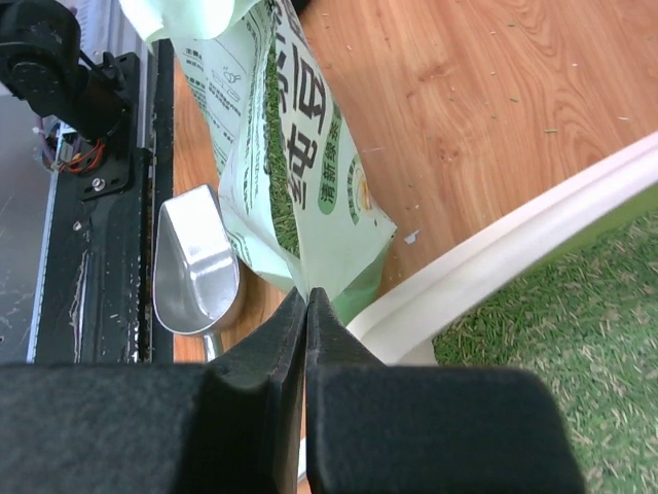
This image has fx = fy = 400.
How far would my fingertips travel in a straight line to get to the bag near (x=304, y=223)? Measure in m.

Approximately 0.028 metres

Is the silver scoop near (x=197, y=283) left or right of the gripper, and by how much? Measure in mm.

Left 111 millimetres

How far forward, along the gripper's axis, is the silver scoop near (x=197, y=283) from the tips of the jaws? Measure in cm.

Approximately 12.8 centimetres

